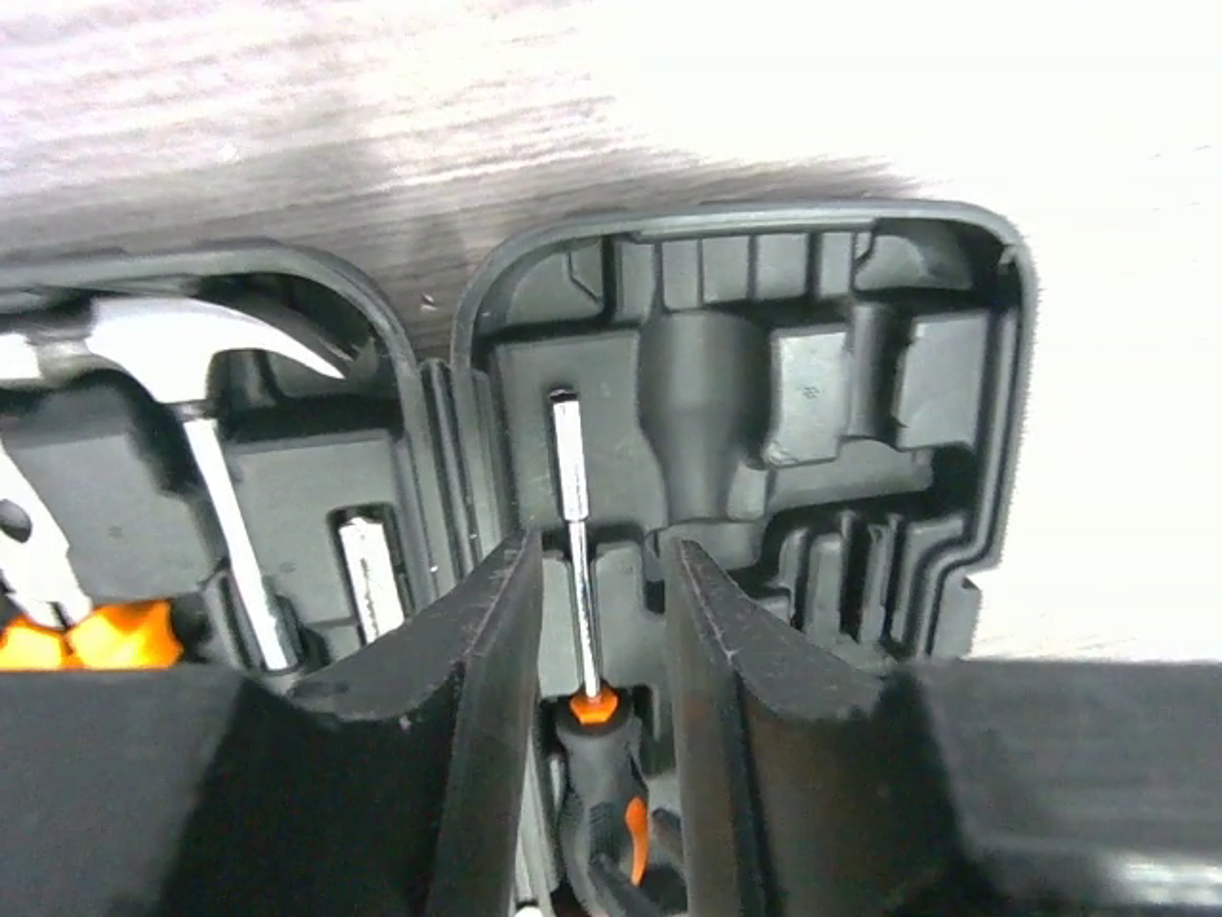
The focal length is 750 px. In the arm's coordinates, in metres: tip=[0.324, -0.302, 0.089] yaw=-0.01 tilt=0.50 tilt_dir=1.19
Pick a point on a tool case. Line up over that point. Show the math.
Tool case: at (795, 377)
Spot straight below the gripper: (566, 456)
Offset right in the picture ≈ 0.056 m
Offset up in the picture ≈ 0.021 m
Picture right, in the arm's axes = (cos(yaw), sin(yaw)) = (cos(-0.01), sin(-0.01)) = (1.000, -0.010)
Picture up, in the arm's axes = (-sin(yaw), cos(yaw)) = (0.010, 1.000)
Move = offset right × picture right + offset up × picture up = 0.056 × (1.000, -0.010) + 0.021 × (0.010, 1.000) = (0.056, 0.020) m
Target = tip + move = (0.324, -0.302) + (0.056, 0.020) = (0.380, -0.282) m
Distance to move = √(0.056² + 0.020²) = 0.059 m
Lined up already (within 0.02 m)? 0.059 ≥ 0.02, so no
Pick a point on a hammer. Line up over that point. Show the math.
Hammer: at (163, 342)
Spot straight below the gripper: (566, 456)
Offset right in the picture ≈ -0.087 m
Offset up in the picture ≈ 0.033 m
Picture right, in the arm's axes = (cos(yaw), sin(yaw)) = (cos(-0.01), sin(-0.01)) = (1.000, -0.010)
Picture up, in the arm's axes = (-sin(yaw), cos(yaw)) = (0.010, 1.000)
Move = offset right × picture right + offset up × picture up = -0.087 × (1.000, -0.010) + 0.033 × (0.010, 1.000) = (-0.087, 0.034) m
Target = tip + move = (0.324, -0.302) + (-0.087, 0.034) = (0.237, -0.268) m
Distance to move = √((-0.087)² + 0.034²) = 0.093 m
Lined up already (within 0.02 m)? 0.093 ≥ 0.02, so no
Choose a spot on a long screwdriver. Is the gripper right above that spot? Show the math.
Long screwdriver: at (604, 812)
Spot straight below the gripper: (566, 456)
Offset right in the picture ≈ 0.010 m
Offset up in the picture ≈ -0.125 m
Picture right, in the arm's axes = (cos(yaw), sin(yaw)) = (cos(-0.01), sin(-0.01)) = (1.000, -0.010)
Picture up, in the arm's axes = (-sin(yaw), cos(yaw)) = (0.010, 1.000)
Move = offset right × picture right + offset up × picture up = 0.010 × (1.000, -0.010) + (-0.125) × (0.010, 1.000) = (0.009, -0.125) m
Target = tip + move = (0.324, -0.302) + (0.009, -0.125) = (0.333, -0.427) m
Distance to move = √(0.009² + (-0.125)²) = 0.125 m
Lined up (within 0.02 m)? 0.125 ≥ 0.02, so no
